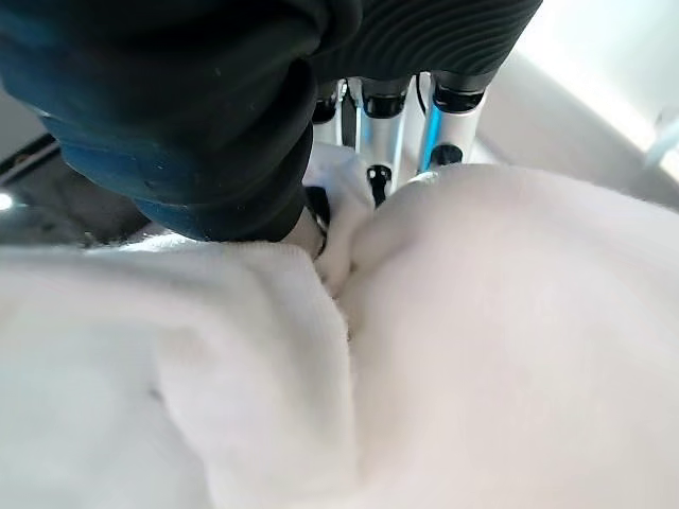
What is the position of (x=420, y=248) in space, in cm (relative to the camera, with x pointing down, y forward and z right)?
(-0.6, 8.8, 2.5)

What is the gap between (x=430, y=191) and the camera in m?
0.10

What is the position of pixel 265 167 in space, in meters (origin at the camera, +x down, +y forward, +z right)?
(-0.020, 0.064, -0.011)

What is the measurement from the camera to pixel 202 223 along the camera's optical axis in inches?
2.84

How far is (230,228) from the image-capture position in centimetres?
7.4

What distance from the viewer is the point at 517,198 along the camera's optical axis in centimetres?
10.7

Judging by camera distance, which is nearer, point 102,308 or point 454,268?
point 102,308

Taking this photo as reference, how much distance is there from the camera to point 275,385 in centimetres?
7.7

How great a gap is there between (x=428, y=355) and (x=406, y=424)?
17mm

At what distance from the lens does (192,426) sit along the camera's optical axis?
7.5cm

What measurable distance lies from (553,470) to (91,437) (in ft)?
0.42

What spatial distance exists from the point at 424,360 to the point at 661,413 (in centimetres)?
5.8

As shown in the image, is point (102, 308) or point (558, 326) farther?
point (558, 326)

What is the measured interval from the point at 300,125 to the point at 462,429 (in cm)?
7.7

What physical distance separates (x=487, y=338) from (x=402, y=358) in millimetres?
23

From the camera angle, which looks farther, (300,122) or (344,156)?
(344,156)

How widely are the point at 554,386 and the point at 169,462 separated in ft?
0.34

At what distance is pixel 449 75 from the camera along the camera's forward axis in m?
0.10

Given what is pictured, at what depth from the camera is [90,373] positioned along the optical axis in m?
0.09

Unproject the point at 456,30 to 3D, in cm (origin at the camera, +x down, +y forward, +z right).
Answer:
(-5.5, 7.7, 3.0)

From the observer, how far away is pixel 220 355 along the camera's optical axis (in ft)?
0.23
